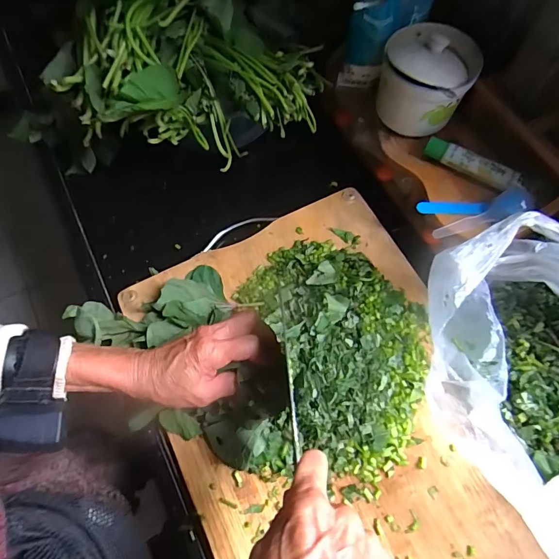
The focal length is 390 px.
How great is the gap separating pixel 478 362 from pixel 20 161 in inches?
74.64

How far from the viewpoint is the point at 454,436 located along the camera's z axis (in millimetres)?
273

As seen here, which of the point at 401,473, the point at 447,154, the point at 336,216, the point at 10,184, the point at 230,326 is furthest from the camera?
the point at 10,184

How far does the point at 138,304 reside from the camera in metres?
0.45

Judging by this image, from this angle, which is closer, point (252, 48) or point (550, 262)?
point (550, 262)

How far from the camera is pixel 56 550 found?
0.901 ft

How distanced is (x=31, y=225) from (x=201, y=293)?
176.6cm

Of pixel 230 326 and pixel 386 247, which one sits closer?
pixel 230 326

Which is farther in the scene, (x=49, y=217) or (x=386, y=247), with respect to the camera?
(x=49, y=217)

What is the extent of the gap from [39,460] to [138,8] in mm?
468

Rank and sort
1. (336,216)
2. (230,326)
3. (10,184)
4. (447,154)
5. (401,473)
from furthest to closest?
(10,184)
(336,216)
(447,154)
(401,473)
(230,326)

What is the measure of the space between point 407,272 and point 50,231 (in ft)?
6.13

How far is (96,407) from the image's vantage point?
64.2cm

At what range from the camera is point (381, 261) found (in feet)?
1.56

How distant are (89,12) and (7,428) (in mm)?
442

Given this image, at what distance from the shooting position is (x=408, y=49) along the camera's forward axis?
0.41 meters

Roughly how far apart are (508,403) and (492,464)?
0.14 metres

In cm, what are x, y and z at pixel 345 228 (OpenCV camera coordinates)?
(8.3, -6.4, 49.0)

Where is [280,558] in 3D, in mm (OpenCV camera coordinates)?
(1, 141, 197)

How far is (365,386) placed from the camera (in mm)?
364

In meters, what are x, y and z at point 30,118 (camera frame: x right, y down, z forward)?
(-0.359, -0.233, 0.562)

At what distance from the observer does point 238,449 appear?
0.36m

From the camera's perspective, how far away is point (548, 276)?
360 millimetres
